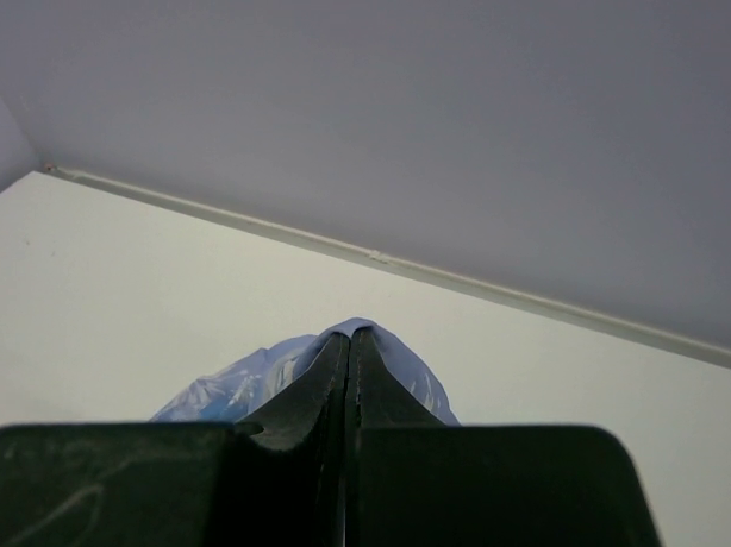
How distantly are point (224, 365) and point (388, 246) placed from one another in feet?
0.859

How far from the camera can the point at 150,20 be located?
526 millimetres

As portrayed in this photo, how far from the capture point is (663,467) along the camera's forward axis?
17.59 inches

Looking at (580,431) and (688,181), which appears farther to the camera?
(688,181)

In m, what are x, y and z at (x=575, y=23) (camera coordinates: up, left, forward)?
(0.200, -0.168, 0.373)

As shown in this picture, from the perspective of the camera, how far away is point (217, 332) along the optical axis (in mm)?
558

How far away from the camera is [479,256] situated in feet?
1.940

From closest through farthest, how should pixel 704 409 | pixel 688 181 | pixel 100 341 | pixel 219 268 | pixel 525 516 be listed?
1. pixel 525 516
2. pixel 688 181
3. pixel 704 409
4. pixel 100 341
5. pixel 219 268

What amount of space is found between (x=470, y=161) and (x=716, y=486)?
0.395 metres

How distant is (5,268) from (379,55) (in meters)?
0.572

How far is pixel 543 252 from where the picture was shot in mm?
548

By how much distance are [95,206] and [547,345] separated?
0.680 meters

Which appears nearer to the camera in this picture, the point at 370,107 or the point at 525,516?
the point at 525,516

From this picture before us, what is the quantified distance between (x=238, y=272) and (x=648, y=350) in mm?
513

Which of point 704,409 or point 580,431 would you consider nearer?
point 580,431

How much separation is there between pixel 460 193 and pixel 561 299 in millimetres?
193

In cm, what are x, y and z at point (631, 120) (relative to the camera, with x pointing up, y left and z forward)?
(13.5, -23.4, 40.9)

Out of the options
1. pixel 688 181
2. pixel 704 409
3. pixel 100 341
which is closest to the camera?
pixel 688 181

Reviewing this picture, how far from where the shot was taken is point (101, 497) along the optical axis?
0.031m

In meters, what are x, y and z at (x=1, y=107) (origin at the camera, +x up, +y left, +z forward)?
(0.260, 0.569, 0.737)

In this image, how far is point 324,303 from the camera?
589 millimetres

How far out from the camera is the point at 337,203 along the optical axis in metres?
0.622

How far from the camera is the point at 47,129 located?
2.454 ft
